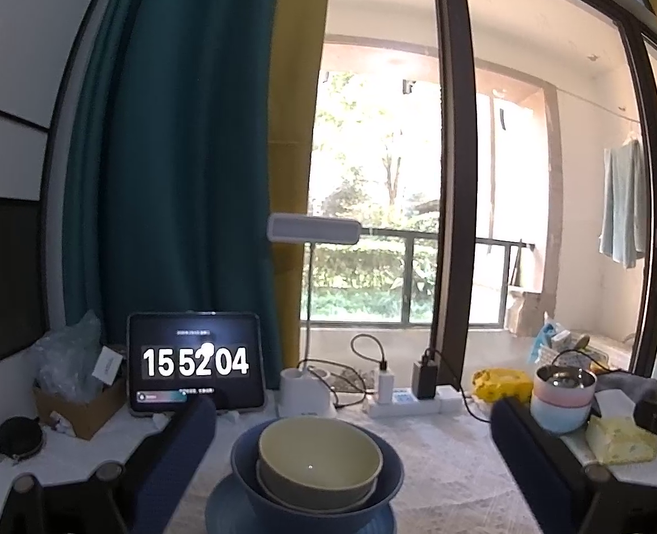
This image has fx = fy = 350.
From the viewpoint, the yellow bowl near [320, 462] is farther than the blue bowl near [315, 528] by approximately 9.1 centimeters.
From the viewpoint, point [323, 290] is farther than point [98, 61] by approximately 173.6 centimeters.
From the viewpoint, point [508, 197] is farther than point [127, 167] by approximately 182.0 centimeters.
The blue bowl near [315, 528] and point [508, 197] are 266.8 centimeters apart.
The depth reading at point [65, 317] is 52.4 centimeters.
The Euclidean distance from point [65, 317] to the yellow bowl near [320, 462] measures 55.3 centimeters.
